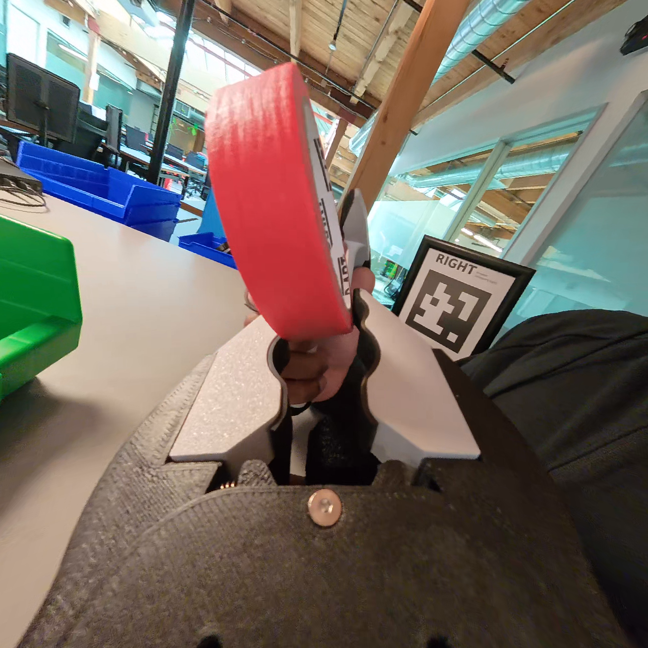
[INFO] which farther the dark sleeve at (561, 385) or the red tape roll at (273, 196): dark sleeve
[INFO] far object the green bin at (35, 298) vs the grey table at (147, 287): grey table
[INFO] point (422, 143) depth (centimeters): 421.1
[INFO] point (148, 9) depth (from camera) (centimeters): 402.2
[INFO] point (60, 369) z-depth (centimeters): 20.9
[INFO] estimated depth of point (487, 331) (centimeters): 58.2
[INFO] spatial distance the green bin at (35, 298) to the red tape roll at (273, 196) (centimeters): 21.0
